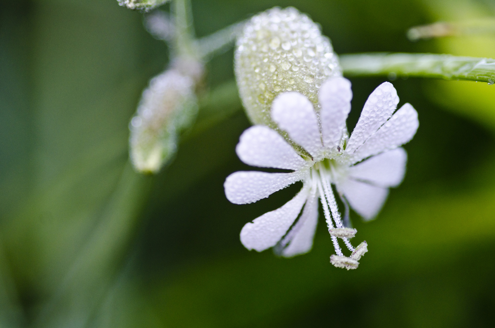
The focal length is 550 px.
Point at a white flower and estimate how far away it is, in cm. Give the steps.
Location: (321, 166)
Endpoints: (241, 237), (397, 100)
Span in the image = sqrt((397 - 241)**2 + (237 - 100)**2) = 208 px
Real span ~ 1.8 cm
Distance from the camera = focal length * real span / span in the image = 550 * 1.8 / 208 = 4.8 cm
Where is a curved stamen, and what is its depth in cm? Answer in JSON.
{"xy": [328, 219], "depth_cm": 5.0}
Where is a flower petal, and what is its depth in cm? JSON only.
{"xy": [256, 185], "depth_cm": 4.7}
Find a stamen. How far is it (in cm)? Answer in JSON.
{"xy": [333, 205], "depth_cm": 5.0}
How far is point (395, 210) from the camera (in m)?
0.074
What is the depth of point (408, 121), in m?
0.047
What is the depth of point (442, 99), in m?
0.073
